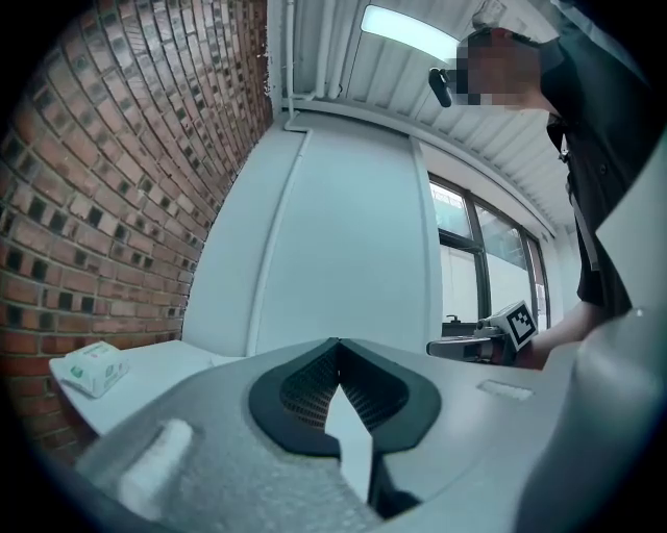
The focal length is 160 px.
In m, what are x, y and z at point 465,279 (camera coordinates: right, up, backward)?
(1.247, -0.183, -1.261)

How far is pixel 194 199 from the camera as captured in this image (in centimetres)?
56.3

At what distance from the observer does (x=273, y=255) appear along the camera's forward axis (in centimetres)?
75.7

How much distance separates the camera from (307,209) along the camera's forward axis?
855 mm

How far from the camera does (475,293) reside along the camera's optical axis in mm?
1240

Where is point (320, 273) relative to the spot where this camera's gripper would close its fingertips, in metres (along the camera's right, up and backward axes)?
(-0.083, -0.008, -0.655)

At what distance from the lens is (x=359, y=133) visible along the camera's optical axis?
3.760ft

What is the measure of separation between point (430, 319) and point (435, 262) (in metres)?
0.328

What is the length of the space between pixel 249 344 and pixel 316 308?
347 millimetres

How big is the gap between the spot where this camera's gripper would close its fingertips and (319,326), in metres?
0.642

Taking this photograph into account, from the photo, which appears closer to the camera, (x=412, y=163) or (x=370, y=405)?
(x=370, y=405)

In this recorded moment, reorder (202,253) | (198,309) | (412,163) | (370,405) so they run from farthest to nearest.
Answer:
1. (412,163)
2. (202,253)
3. (198,309)
4. (370,405)

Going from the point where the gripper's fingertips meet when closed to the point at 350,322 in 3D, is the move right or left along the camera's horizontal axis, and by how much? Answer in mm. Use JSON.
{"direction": "right", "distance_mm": 63}

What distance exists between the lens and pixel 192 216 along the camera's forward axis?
0.576 metres

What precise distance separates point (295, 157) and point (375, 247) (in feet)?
2.703

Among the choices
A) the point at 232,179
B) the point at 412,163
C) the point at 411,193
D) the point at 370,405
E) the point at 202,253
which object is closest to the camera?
the point at 370,405

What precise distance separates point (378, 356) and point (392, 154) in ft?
4.801

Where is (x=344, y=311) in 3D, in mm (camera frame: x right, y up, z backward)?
(41, -245, -728)

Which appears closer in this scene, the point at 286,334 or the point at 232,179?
the point at 286,334

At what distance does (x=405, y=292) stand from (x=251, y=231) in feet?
2.907

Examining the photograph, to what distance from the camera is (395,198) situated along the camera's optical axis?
970 millimetres

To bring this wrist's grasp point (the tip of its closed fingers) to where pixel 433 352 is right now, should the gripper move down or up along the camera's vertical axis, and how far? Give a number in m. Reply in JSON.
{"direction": "down", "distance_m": 0.094}

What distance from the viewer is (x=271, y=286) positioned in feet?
2.343

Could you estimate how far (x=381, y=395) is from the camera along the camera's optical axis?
0.198 ft

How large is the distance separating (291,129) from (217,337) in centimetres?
152.5

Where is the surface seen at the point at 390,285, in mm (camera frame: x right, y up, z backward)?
(286, -132, -794)

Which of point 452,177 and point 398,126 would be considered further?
point 452,177
